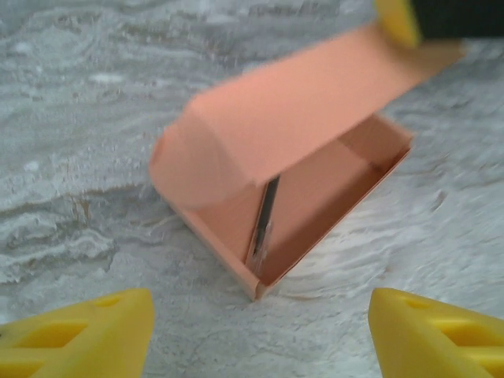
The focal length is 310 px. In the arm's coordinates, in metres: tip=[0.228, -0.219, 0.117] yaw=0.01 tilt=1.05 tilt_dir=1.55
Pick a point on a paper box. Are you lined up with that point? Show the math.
Paper box: pixel (291, 157)
Where the gripper would land, going straight down: (251, 351)
Error right in the picture: about 0.010 m
Error up in the picture: about 0.047 m
Picture right, in the arm's axes = (cos(yaw), sin(yaw)) = (cos(0.01), sin(0.01)) = (1.000, 0.010)
Picture up, in the arm's axes = (-sin(yaw), cos(yaw)) = (-0.010, 1.000)
Move = error right * picture right + error up * picture up = 0.010 * (1.000, 0.010) + 0.047 * (-0.010, 1.000) = (0.010, 0.047) m
Goal = tip + move = (0.228, -0.219) + (0.010, 0.047) = (0.238, -0.172) m
Distance to move = sqrt(0.010^2 + 0.047^2) = 0.048 m
Lined up (within 0.02 m)? 0.048 >= 0.02, so no
